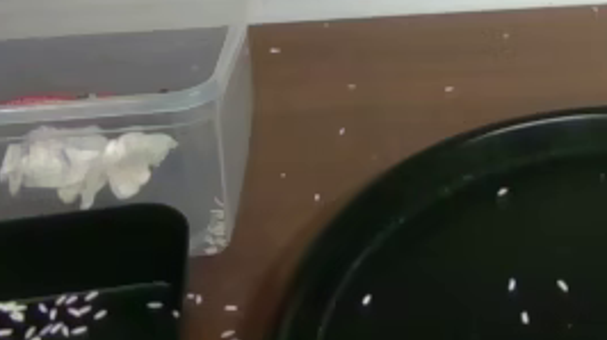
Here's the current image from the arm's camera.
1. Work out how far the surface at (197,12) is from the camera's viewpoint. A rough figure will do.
Approximately 48 centimeters.
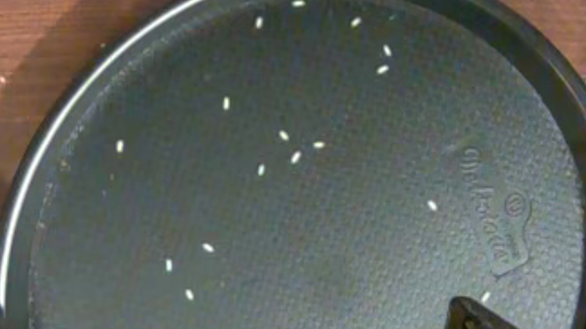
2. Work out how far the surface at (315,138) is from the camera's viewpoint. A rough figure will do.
Approximately 33 centimeters.
